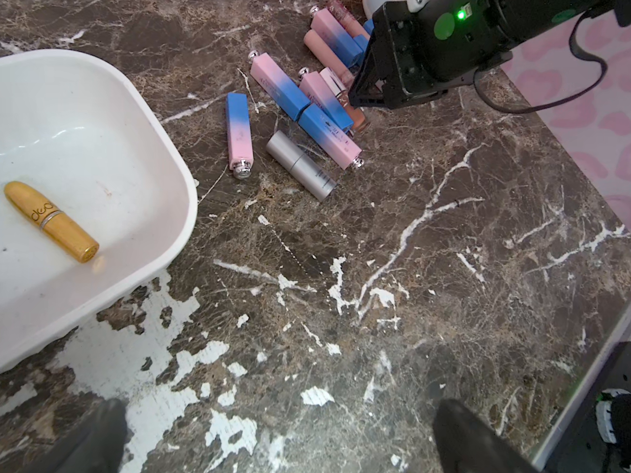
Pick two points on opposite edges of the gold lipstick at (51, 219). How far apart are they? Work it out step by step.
Physical span ~ 7.7 cm
Edge pixels: (7, 184), (94, 255)
Span in the image = sqrt((94 - 7)**2 + (255 - 184)**2) = 112 px
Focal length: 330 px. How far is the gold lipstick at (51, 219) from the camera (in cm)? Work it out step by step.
Distance = focal length * physical span / span in the image = 330 * 7.7 / 112 = 22.7 cm
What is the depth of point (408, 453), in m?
0.264
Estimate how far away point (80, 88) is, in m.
0.241
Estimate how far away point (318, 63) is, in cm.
38.8
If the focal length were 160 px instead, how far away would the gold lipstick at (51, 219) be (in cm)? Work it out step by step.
Distance = focal length * physical span / span in the image = 160 * 7.7 / 112 = 11.0 cm
